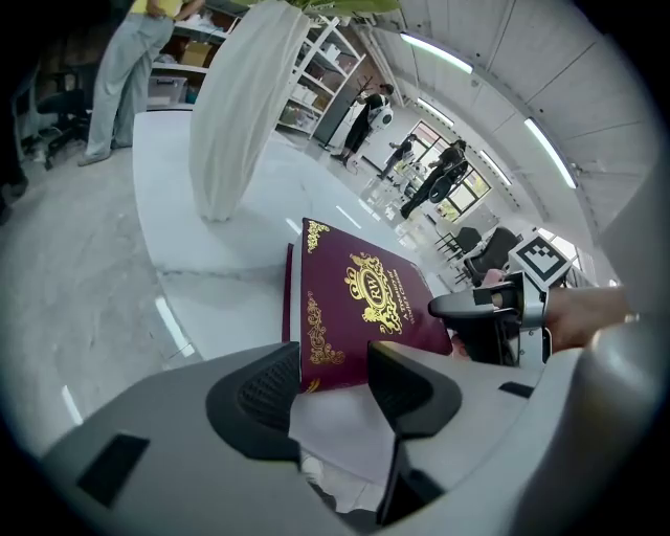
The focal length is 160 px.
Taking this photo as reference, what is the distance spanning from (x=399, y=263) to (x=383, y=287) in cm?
6.7

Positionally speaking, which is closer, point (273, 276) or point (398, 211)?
point (273, 276)

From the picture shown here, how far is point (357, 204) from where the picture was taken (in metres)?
0.43

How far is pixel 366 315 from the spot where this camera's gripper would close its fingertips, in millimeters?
44

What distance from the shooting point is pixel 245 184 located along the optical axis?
0.15 metres

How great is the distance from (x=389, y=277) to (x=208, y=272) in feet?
0.66

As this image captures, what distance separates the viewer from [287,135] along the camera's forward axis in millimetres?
2196

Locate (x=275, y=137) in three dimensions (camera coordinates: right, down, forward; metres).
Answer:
(-0.199, -0.449, 0.460)

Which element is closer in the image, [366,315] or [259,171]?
[366,315]

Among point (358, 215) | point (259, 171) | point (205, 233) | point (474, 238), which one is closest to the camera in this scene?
point (205, 233)

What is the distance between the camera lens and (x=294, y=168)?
0.37 metres

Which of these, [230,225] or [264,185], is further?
[264,185]

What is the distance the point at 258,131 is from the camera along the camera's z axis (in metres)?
0.11

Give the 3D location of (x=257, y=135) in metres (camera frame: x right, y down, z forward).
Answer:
(-0.069, -0.118, 0.114)

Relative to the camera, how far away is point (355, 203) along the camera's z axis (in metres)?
0.42

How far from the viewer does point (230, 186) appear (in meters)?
0.14

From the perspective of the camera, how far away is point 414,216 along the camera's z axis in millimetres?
3197

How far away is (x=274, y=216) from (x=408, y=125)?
261.75 inches

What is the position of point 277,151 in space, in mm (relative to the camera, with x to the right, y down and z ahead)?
(-153, -320, 384)

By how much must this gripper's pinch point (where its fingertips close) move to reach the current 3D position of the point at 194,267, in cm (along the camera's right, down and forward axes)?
(-13.7, -4.9, 1.1)

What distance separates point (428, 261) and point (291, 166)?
88.39 inches

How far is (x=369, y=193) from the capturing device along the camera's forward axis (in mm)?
2469

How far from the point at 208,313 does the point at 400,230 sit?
2.37 metres

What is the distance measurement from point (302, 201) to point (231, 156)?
0.18 m

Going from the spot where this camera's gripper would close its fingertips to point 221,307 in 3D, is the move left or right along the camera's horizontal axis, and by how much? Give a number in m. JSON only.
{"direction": "left", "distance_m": 0.103}

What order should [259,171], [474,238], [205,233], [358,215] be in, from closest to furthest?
[205,233]
[259,171]
[358,215]
[474,238]
